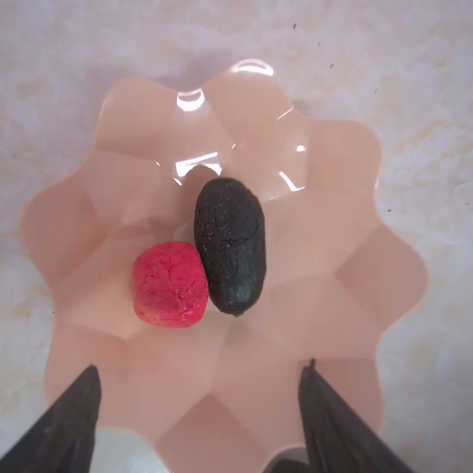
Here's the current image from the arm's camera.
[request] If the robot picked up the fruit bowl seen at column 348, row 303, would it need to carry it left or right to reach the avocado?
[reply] Left.
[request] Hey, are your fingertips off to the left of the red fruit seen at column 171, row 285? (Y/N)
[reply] N.
